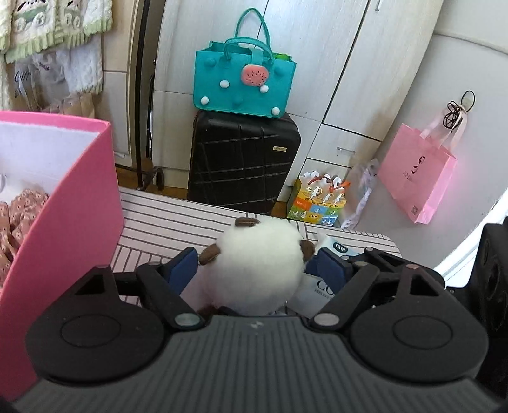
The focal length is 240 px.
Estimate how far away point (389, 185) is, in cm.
82.3
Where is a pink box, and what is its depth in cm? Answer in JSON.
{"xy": [64, 154], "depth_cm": 14.6}
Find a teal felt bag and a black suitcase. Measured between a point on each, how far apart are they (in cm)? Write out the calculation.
Teal felt bag: pixel (235, 79), depth ≈ 63.6 cm
Black suitcase: pixel (242, 157), depth ≈ 76.8 cm
Gap across the image ≈ 21.5 cm
Depth gap = 76.8 - 63.6 = 13.2 cm
Straight-line distance = √(gap across the image² + depth gap²) = √(21.5² + 13.2²) = 25.2 cm
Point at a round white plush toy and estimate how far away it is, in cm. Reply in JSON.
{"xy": [251, 271], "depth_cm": 14.6}
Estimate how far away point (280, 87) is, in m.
0.668
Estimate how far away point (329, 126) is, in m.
0.957
